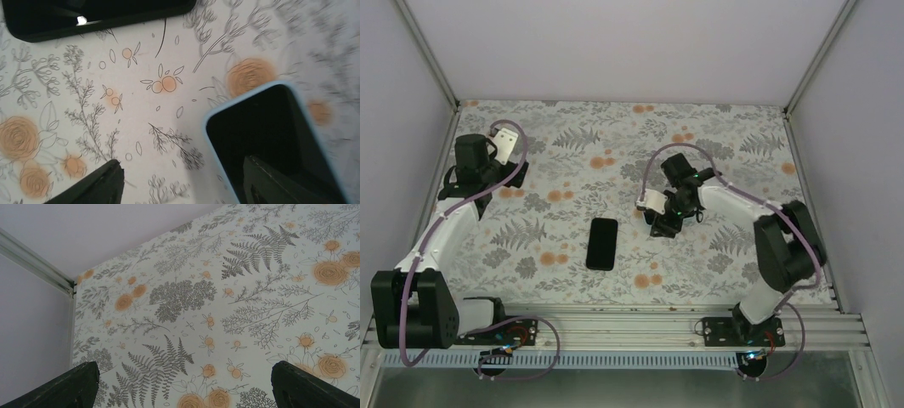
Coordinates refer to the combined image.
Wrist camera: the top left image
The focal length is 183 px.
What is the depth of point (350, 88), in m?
0.14
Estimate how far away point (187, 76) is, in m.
0.15
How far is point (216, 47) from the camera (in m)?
0.14
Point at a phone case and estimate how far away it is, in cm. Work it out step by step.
Position in the image: (271, 127)
Endpoints: (227, 181), (317, 139)
Span in the image = sqrt((317 - 227)^2 + (181 - 139)^2) = 99 px
Real span ≈ 7.3 cm
Distance from the camera = focal length * real span / span in the image = 183 * 7.3 / 99 = 13.5 cm
